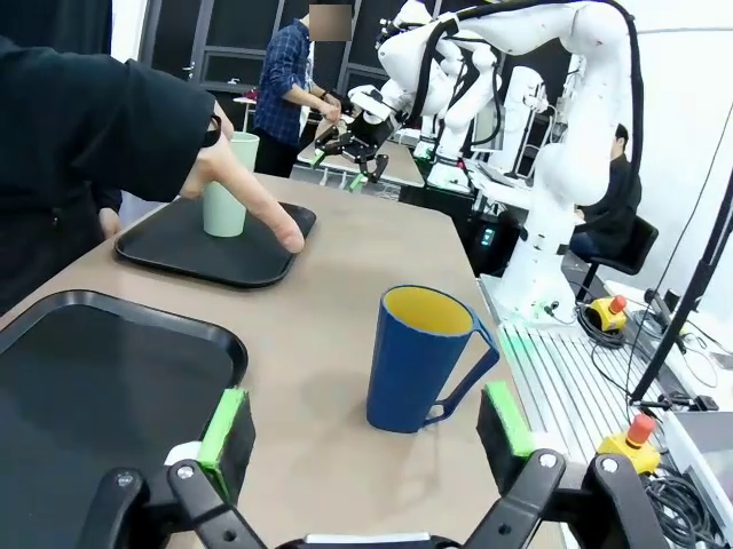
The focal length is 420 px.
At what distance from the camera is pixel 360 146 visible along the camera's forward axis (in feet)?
2.635

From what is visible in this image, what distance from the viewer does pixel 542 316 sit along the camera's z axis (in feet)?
2.874

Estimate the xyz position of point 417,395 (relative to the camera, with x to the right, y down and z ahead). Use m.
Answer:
(0.042, 0.092, 0.325)

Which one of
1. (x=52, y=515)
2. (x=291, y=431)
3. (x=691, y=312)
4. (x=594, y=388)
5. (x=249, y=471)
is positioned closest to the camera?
(x=52, y=515)

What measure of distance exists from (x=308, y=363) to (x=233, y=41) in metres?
4.955

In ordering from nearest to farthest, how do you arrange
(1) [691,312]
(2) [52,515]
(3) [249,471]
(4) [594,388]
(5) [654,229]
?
(2) [52,515], (3) [249,471], (4) [594,388], (1) [691,312], (5) [654,229]

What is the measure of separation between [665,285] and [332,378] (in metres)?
2.942

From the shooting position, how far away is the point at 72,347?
33.4 centimetres

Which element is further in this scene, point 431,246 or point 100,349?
point 431,246

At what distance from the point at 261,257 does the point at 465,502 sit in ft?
1.405

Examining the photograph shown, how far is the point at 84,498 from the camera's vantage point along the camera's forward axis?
211 mm

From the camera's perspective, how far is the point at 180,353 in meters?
0.374

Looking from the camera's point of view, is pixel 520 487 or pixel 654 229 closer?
pixel 520 487

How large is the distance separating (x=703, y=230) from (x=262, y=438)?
116.41 inches

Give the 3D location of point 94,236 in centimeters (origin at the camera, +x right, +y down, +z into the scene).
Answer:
(-42.3, -7.0, 54.9)

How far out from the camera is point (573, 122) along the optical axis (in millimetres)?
736

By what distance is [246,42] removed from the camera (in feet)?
13.674

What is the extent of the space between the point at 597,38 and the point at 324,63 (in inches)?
168.14

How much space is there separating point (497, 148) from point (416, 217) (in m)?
2.532

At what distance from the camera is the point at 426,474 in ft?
1.034

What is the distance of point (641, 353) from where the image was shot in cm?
86.8

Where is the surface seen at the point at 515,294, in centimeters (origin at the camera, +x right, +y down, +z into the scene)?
(33.6, 3.0, 89.0)
